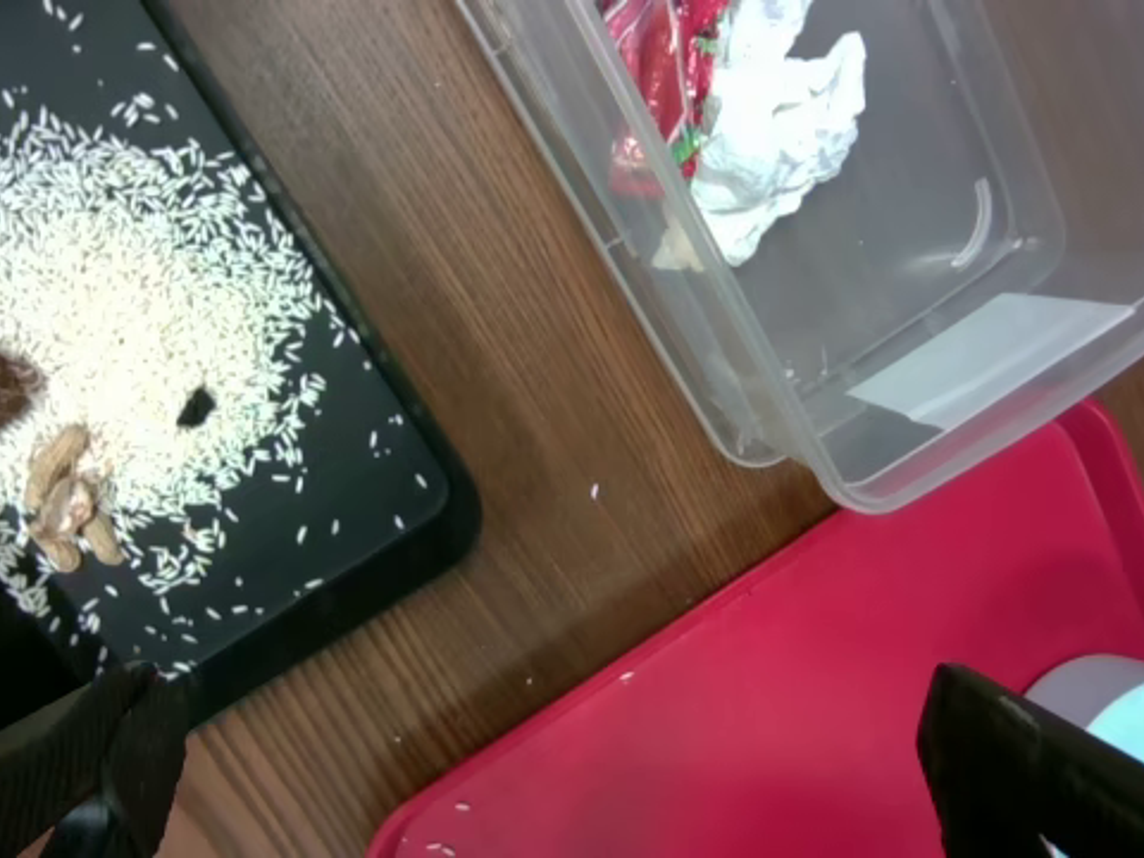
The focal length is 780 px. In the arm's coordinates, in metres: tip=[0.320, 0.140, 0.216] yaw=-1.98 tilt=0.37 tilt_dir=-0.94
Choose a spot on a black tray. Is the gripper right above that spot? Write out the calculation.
Black tray: at (13, 658)
Spot straight below the gripper: (446, 436)
Offset right in the picture ≈ -0.167 m
Offset up in the picture ≈ -0.083 m
Picture right, in the arm's axes = (cos(yaw), sin(yaw)) = (cos(-1.98), sin(-1.98)) = (-0.398, -0.917)
Picture up, in the arm's axes = (-sin(yaw), cos(yaw)) = (0.917, -0.398)
Move = offset right × picture right + offset up × picture up = -0.167 × (-0.398, -0.917) + (-0.083) × (0.917, -0.398) = (-0.010, 0.186) m
Target = tip + move = (0.320, 0.140) + (-0.010, 0.186) = (0.310, 0.326) m
Distance to move = √((-0.010)² + 0.186²) = 0.186 m
Lined up (within 0.02 m)? 0.186 ≥ 0.02, so no
